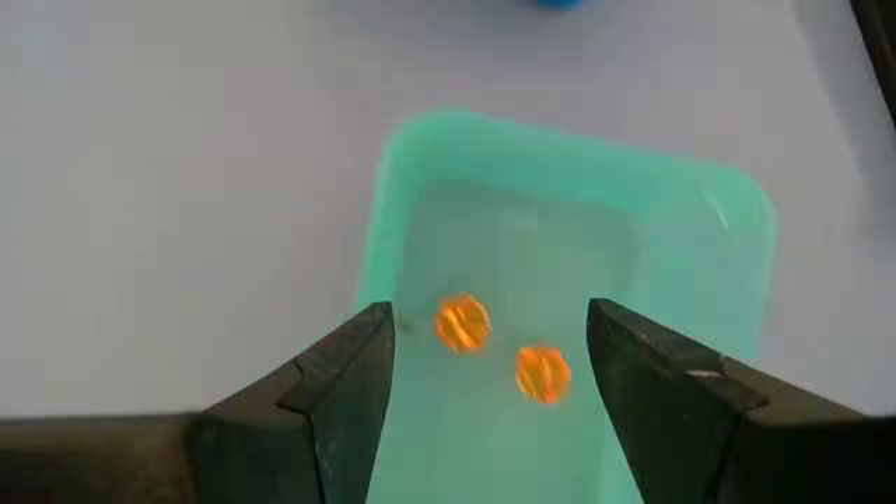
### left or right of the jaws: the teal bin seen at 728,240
right

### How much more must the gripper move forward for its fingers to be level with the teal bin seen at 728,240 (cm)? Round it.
5

